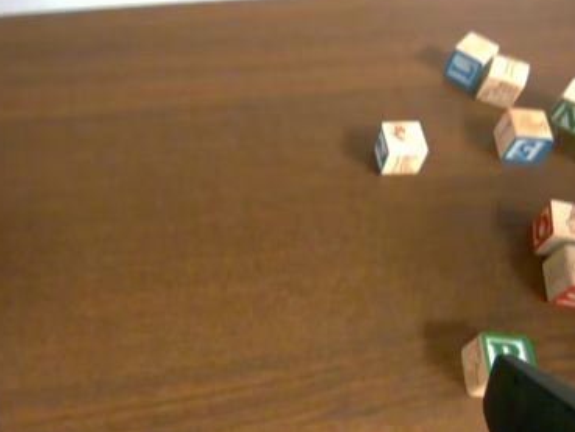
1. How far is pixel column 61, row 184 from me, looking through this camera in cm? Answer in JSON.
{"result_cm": 38.3}
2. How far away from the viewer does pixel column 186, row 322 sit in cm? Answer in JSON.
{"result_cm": 33.3}
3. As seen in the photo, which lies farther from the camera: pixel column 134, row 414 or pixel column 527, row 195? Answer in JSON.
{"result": "pixel column 527, row 195"}
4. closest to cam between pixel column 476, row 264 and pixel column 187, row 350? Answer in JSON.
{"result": "pixel column 187, row 350"}
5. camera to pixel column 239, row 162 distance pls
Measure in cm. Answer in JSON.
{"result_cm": 41.1}
